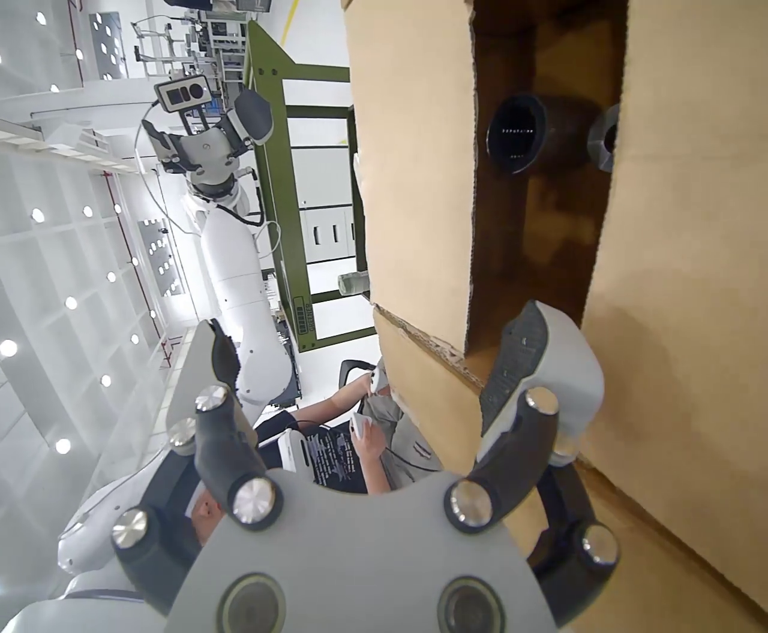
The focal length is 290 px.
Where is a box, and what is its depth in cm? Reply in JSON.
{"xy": [462, 238], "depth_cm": 15.1}
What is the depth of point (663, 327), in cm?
7.9
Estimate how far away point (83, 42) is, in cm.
399.8
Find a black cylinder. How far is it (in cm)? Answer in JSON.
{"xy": [534, 132], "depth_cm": 19.4}
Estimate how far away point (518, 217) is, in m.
0.269
